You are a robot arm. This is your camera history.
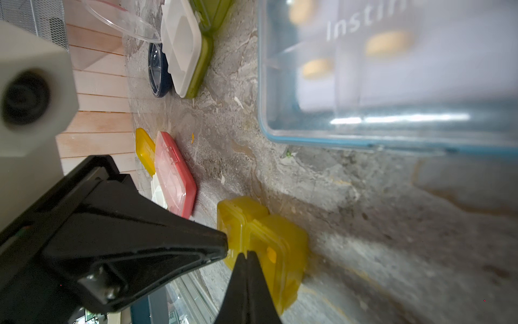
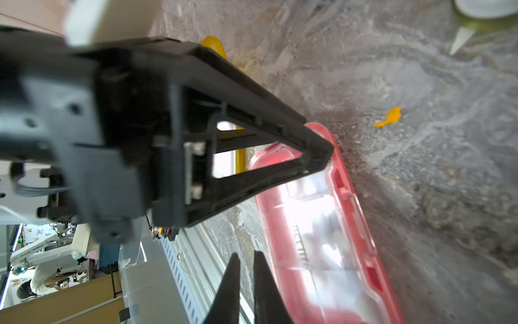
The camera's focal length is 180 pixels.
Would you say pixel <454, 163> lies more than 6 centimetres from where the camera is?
Yes
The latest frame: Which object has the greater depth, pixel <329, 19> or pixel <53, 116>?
Pixel <329, 19>
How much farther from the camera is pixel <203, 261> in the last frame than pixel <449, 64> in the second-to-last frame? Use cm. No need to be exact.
19 centimetres
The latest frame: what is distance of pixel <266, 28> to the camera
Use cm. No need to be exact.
~16 centimetres
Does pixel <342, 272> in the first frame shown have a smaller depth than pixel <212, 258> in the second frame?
Yes
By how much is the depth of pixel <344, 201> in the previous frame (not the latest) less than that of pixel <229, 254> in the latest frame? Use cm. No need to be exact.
11 centimetres
